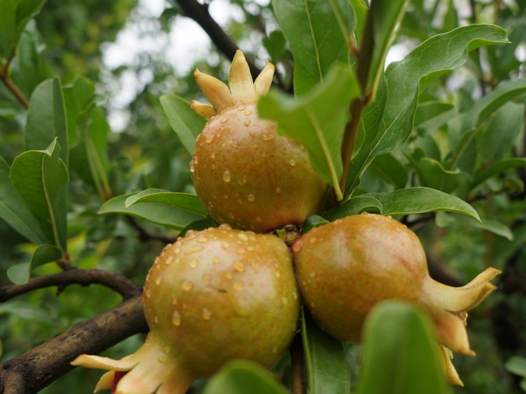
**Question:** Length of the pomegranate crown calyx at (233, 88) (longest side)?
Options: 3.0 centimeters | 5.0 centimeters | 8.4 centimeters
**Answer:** 3.0 centimeters

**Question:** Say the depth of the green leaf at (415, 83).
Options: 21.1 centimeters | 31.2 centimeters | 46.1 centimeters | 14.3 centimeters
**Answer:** 21.1 centimeters

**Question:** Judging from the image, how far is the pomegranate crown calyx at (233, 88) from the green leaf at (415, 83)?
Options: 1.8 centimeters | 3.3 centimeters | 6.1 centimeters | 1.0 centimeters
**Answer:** 6.1 centimeters

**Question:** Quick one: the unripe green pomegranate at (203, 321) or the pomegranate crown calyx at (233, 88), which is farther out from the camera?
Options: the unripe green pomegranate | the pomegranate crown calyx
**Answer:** the pomegranate crown calyx

